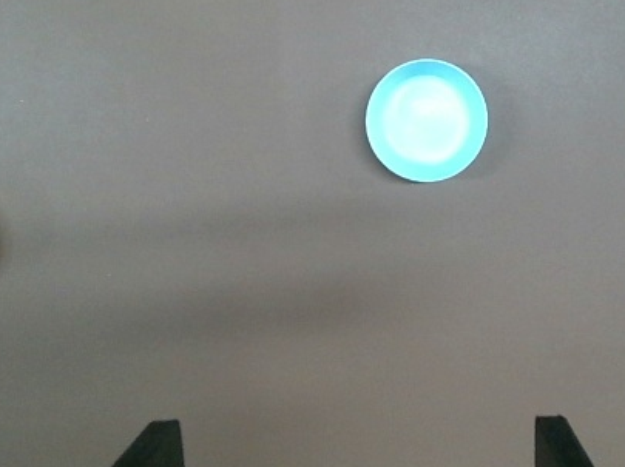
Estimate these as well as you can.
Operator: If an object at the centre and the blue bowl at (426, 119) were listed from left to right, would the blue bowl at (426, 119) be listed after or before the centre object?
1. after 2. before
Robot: 1. after
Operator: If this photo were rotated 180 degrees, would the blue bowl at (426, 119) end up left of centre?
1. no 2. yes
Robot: 2. yes
